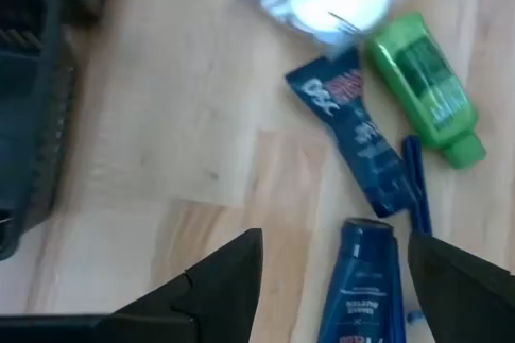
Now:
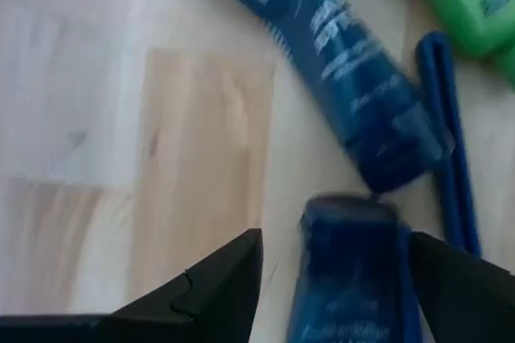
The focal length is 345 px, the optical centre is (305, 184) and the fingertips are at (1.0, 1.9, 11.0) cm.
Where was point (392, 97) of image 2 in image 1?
[393, 170]
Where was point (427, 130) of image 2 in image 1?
[409, 186]
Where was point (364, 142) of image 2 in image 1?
[379, 190]
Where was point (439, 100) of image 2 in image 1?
[413, 170]
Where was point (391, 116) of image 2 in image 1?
[391, 179]
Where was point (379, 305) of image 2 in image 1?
[383, 276]
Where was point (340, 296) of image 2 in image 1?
[361, 269]
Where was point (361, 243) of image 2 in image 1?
[376, 242]
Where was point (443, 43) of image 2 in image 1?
[416, 141]
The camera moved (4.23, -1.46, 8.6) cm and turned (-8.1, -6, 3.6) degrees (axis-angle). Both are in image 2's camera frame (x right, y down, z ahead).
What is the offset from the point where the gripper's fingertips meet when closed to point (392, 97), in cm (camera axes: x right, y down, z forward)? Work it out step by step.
Match in image 1: (393, 170)
Lens distortion: small
Without the rotation = (393, 170) rotated by (8.1, 6, -3.6) degrees = (432, 112)
Disparity in x = 432 - 392 = 40 px
Pixels from centre = 432 - 305 = 127 px
Depth = (focal length · move right - pixels from centre · move ahead) / disparity = (345 · 4.23 - 127 · 8.6) / 40 = (1459.35 - 1092.2) / 40 = 367.15 / 40 = 9.2 cm
Right of the camera = (x - centre x) · depth / focal length = (392 - 305) · 9.2 / 345 = 2.3 cm
Down from the camera = (y - centre y) · depth / focal length = (97 - 184) · 9.2 / 345 = -2.3 cm
Offset = (right, down, depth) - fingertips = (2.3, -2.3, 9.2) - (1.0, 1.9, 11.0) = (1.3, -4.2, -1.8) cm
If I closed now, would that point be between the fingertips? no
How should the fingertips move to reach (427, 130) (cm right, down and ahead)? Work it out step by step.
Match in image 1: (409, 186)
Lens distortion: small
Without the rotation = (409, 186) rotated by (8.1, 6, -3.6) degrees = (450, 128)
Disparity in x = 450 - 427 = 23 px
Pixels from centre = 450 - 305 = 145 px
Depth = (focal length · move right - pixels from centre · move ahead) / disparity = (345 · 4.23 - 145 · 8.6) / 23 = (1459.35 - 1247) / 23 = 212.35 / 23 = 9.2 cm
Right of the camera = (x - centre x) · depth / focal length = (427 - 305) · 9.2 / 345 = 3.3 cm
Down from the camera = (y - centre y) · depth / focal length = (130 - 184) · 9.2 / 345 = -1.4 cm
Offset = (right, down, depth) - fingertips = (3.3, -1.4, 9.2) - (1.0, 1.9, 11.0) = (2.3, -3.3, -1.8) cm
If I closed now, would that point be between the fingertips? no
